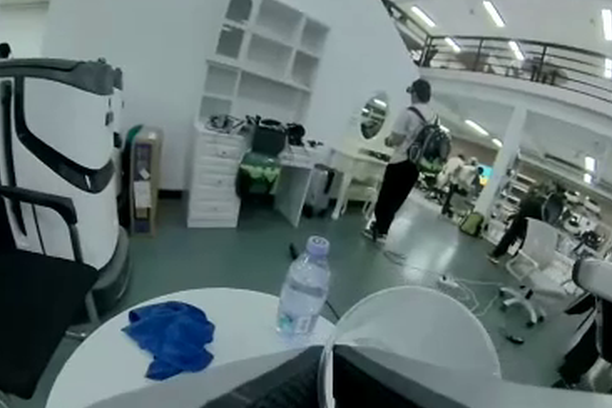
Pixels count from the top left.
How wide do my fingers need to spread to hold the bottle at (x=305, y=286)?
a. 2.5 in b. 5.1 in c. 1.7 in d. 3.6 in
a. 2.5 in
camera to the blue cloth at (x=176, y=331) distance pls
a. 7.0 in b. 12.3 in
b. 12.3 in
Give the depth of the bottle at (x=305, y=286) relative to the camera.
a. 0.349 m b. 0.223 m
a. 0.349 m
